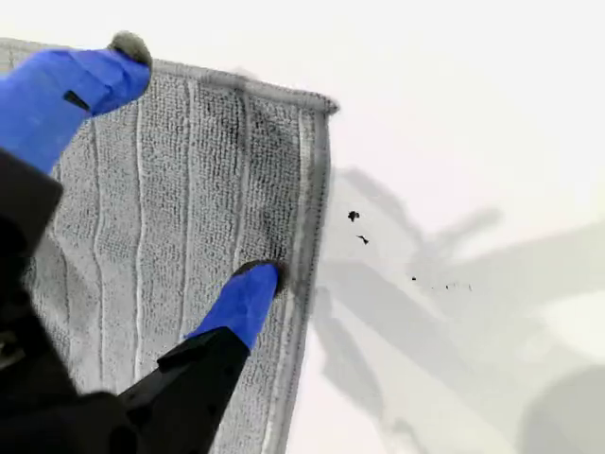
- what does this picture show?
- A gripper with blue fingers is over a grey ribbed towel on a white surface that has a few small black marks.
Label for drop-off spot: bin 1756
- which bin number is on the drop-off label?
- bin 1756
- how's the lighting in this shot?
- It's bright, with the white surface close to washed out and soft shadows on the right.
- Quick sanity check: the spot at <416, 127> more than 5 cm out from the camera?
- Yes
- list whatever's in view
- cloth, blue-tipped gripper fingers, white surface, dark specks
